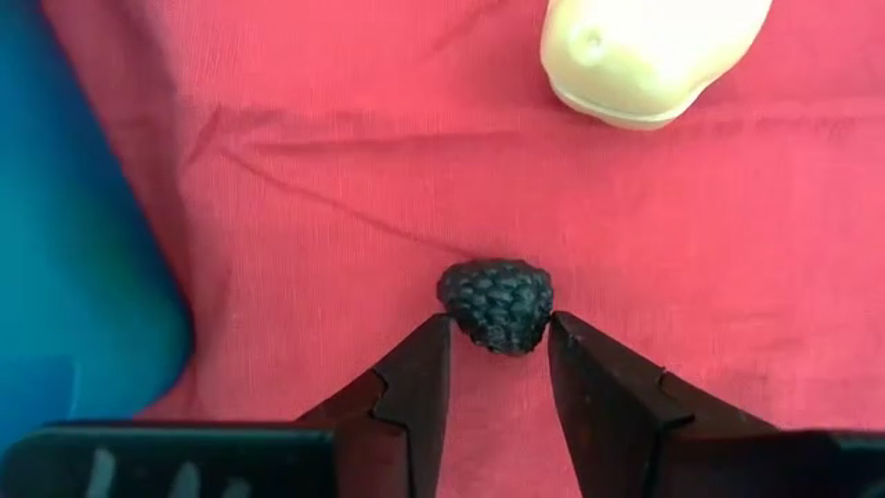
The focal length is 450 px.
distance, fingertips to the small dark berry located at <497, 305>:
1.0 centimetres
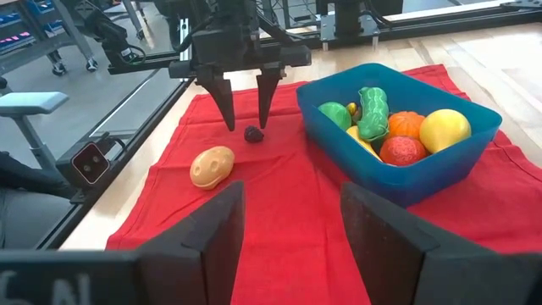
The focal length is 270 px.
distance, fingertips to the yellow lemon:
21.7 centimetres
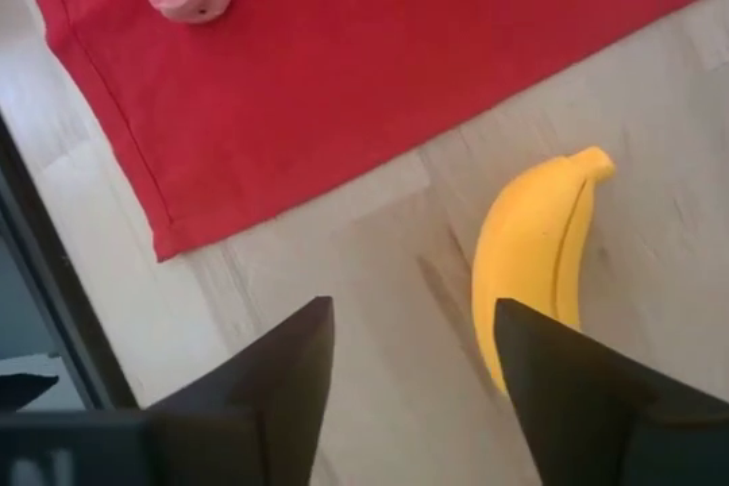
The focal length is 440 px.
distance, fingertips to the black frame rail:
23.5 centimetres
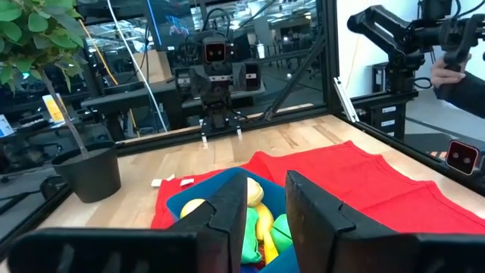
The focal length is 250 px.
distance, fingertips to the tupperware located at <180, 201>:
27.5 centimetres
